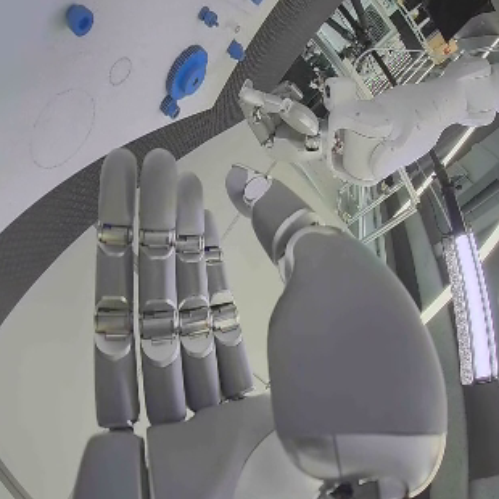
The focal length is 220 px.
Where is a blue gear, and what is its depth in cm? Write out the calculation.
Location: (185, 76)
Opposite edges: (174, 99), (200, 47)
Size in the image = sqrt((200 - 174)^2 + (99 - 47)^2) = 58 px
Real size: about 6.1 cm
Distance = focal length * real size / size in the image = 220 * 6.1 / 58 = 23.1 cm
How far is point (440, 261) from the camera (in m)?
2.12
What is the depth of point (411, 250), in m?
2.72
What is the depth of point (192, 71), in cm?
21.4
